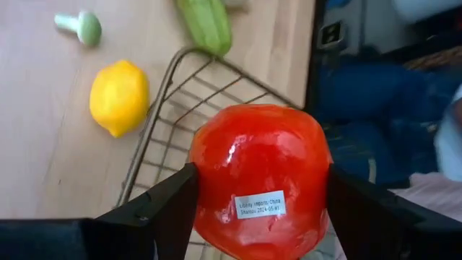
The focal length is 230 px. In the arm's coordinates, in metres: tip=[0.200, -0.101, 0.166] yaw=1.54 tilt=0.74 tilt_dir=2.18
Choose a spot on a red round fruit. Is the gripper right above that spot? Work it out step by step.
Red round fruit: at (259, 177)
Where the gripper would land: (254, 173)
Offset right in the picture ≈ -0.006 m, ignoring height (the point only appears right of the landing spot because of the viewpoint)
Offset up in the picture ≈ 0.000 m
Picture right, in the arm's axes = (cos(yaw), sin(yaw)) = (cos(1.54), sin(1.54)) = (0.031, 1.000)
Picture up, in the arm's axes = (-sin(yaw), cos(yaw)) = (-1.000, 0.031)
Move = offset right × picture right + offset up × picture up = -0.006 × (0.031, 1.000) + 0.000 × (-1.000, 0.031) = (0.000, -0.006) m
Goal = tip + move = (0.200, -0.101) + (0.000, -0.006) = (0.200, -0.107) m
Length of the move = √(0.000² + (-0.006)²) = 0.006 m
Lined up (within 0.02 m)? 0.006 < 0.02, so yes
